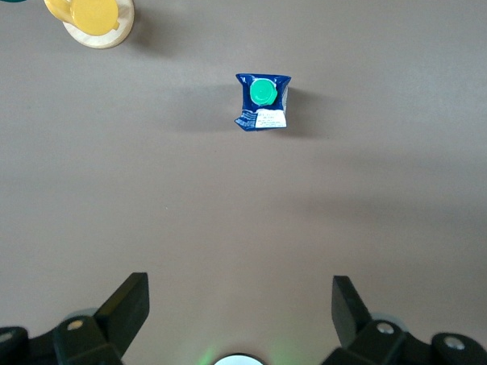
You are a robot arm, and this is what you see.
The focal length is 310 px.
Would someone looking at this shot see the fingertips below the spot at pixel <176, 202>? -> Yes.
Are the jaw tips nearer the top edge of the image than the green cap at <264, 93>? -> No.
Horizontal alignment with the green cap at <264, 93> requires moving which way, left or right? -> Right.
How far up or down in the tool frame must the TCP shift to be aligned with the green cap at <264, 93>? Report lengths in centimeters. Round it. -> 14 cm up.
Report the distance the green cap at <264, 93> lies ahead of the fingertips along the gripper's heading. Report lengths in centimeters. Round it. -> Approx. 23 cm.
